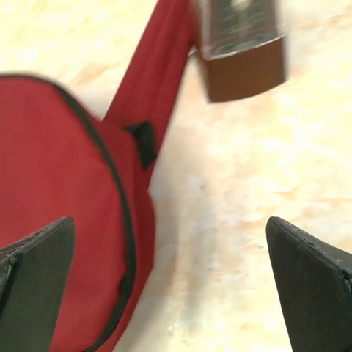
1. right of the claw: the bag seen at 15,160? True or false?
False.
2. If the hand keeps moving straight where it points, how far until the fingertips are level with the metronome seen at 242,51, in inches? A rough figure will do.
8 inches.
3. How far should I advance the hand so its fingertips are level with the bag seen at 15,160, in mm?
108 millimeters.
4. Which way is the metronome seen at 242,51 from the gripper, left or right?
Right.
